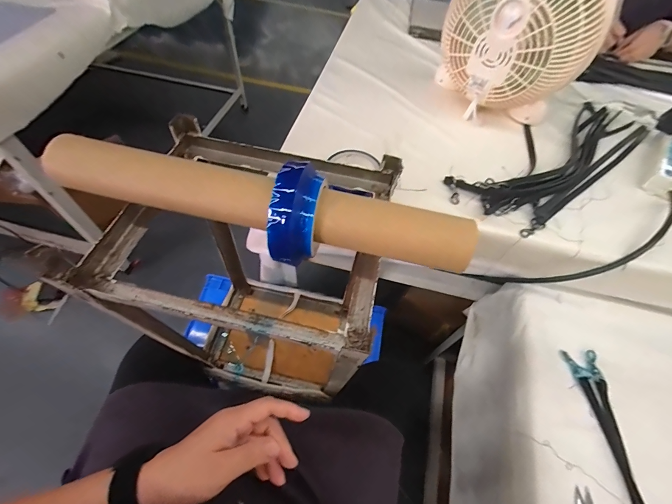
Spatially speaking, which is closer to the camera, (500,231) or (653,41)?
(500,231)

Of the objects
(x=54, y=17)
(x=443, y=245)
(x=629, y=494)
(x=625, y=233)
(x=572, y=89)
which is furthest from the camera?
(x=54, y=17)

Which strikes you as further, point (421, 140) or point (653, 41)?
point (653, 41)

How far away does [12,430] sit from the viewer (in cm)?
149.6

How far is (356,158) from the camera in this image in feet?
1.833

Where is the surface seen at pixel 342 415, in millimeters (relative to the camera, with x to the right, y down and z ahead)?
(11, 291, 549)

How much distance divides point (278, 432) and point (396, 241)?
0.781 feet

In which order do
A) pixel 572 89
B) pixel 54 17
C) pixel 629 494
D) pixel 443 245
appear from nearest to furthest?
1. pixel 443 245
2. pixel 629 494
3. pixel 572 89
4. pixel 54 17

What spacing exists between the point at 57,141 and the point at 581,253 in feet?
2.480

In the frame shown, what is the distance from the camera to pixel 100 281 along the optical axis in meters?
0.355

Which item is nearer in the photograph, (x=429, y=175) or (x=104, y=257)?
(x=104, y=257)

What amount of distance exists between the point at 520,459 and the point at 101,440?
25.28 inches

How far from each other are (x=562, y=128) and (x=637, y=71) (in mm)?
522

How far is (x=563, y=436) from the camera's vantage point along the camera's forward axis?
1.469 feet

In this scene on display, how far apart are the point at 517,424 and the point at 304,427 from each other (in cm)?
33.4

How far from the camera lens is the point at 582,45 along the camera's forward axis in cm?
51.2

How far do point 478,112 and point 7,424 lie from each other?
7.684ft

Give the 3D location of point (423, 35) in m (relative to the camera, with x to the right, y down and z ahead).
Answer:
(0.256, -0.638, 0.907)

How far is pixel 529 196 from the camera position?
530 millimetres

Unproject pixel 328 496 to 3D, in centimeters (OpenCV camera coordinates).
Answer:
(-1.1, 35.4, 44.7)

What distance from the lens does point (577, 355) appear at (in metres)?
0.528

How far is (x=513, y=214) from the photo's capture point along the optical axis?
0.519 metres

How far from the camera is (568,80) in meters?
0.570
